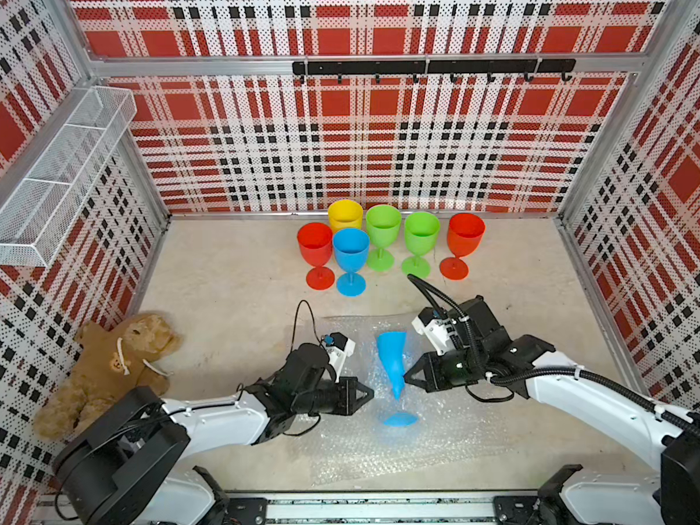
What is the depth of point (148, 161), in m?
1.131
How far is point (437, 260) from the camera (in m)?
1.132
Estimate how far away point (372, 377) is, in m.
0.840
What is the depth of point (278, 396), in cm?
68.1
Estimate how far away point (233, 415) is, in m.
0.571
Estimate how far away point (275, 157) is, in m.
1.140
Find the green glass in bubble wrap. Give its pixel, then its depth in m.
(384, 218), 1.025 m
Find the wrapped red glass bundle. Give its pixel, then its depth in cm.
(315, 240), 96.3 cm
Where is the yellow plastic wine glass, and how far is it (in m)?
(350, 213), 1.060 m
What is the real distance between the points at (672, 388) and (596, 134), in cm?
61.3
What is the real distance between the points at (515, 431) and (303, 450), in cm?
42.4
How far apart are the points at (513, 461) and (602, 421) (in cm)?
36.5
